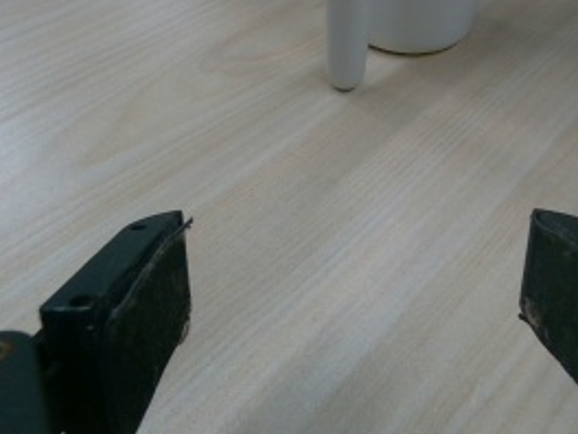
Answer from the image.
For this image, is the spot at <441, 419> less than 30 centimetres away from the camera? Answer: yes
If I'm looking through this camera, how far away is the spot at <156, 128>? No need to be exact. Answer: It's 21 centimetres away.
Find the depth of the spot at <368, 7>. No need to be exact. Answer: The depth is 19 centimetres.
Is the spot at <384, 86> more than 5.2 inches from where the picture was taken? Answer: yes
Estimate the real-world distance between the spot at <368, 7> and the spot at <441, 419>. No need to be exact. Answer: About 15 centimetres apart.
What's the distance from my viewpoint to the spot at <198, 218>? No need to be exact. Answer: Close to 18 centimetres.
